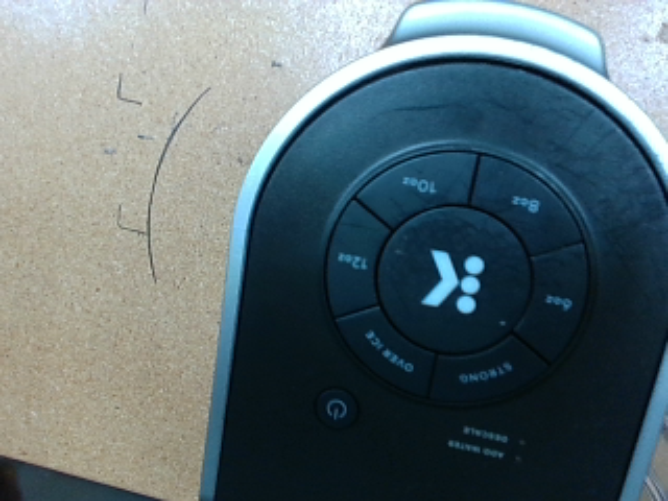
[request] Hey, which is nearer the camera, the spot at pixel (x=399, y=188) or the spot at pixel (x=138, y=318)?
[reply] the spot at pixel (x=399, y=188)
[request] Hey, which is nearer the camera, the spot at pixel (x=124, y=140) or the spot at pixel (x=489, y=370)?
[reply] the spot at pixel (x=489, y=370)
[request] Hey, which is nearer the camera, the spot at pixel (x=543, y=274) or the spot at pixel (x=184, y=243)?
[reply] the spot at pixel (x=543, y=274)
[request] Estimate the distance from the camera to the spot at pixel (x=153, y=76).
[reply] 479 mm
